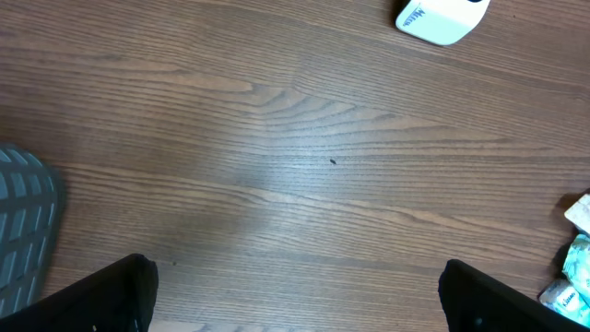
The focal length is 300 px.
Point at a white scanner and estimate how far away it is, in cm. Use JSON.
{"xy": [439, 21], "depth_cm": 35.7}
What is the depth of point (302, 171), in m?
0.366
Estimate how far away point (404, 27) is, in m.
0.382
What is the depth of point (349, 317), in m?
0.376
